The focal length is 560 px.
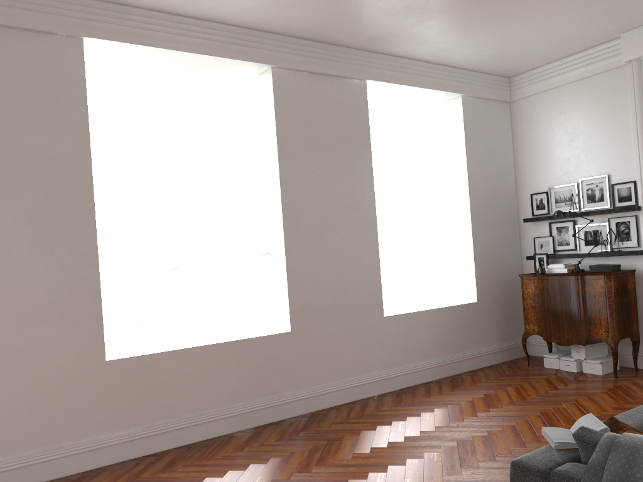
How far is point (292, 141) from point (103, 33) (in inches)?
81.1

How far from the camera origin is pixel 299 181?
5955mm

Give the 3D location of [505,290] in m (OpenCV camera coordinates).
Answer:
(2.58, 0.52, 7.79)

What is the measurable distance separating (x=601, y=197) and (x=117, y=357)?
5.91 meters

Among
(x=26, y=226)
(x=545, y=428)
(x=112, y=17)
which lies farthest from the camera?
(x=112, y=17)

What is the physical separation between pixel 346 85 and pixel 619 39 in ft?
11.0

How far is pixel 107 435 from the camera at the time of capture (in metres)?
4.74

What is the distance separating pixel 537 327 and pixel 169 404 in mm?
4660

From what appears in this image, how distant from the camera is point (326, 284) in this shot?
608 cm

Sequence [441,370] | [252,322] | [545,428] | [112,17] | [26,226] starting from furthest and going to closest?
[252,322] → [441,370] → [112,17] → [26,226] → [545,428]

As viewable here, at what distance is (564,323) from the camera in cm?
676

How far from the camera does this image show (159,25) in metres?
5.12

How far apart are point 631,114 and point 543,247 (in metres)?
1.98

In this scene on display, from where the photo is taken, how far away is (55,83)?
465 centimetres

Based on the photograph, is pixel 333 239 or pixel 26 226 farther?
pixel 333 239

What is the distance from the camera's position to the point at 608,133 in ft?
22.6

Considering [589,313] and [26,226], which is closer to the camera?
[26,226]

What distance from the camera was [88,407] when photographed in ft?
15.3

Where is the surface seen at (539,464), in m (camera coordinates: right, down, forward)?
(0.96, 0.93, 2.44)

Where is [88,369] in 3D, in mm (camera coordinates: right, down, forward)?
(-1958, 984, 4685)

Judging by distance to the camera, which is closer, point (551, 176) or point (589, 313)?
point (589, 313)

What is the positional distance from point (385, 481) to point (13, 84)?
4.21 metres

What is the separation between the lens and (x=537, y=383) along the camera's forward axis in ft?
21.0
